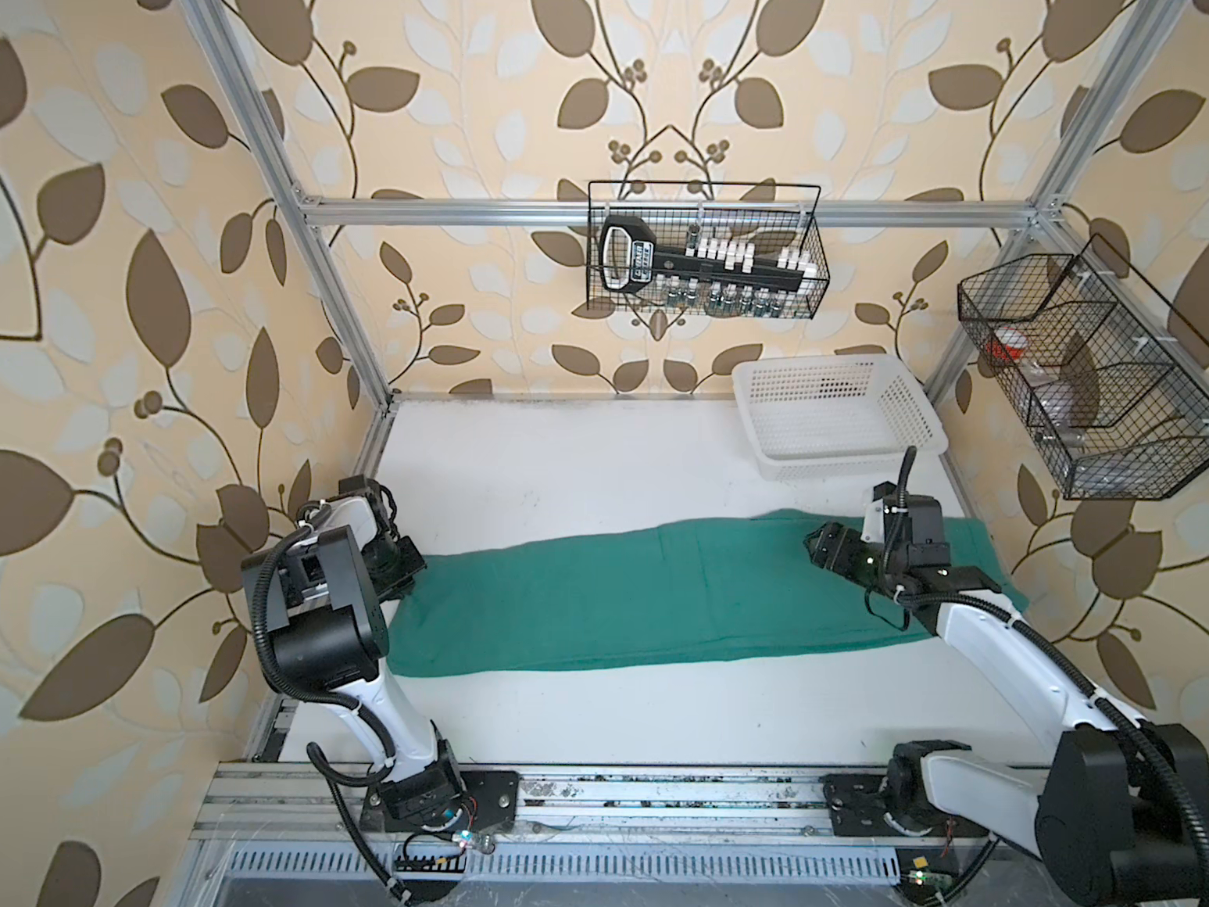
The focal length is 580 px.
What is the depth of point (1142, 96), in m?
0.77
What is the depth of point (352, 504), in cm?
68.4
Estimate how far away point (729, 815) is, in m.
0.75
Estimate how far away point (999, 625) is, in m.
0.54
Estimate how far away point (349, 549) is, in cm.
53.0
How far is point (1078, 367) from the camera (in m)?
0.82
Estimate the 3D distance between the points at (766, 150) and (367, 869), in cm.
112.2
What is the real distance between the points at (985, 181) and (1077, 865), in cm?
91.1
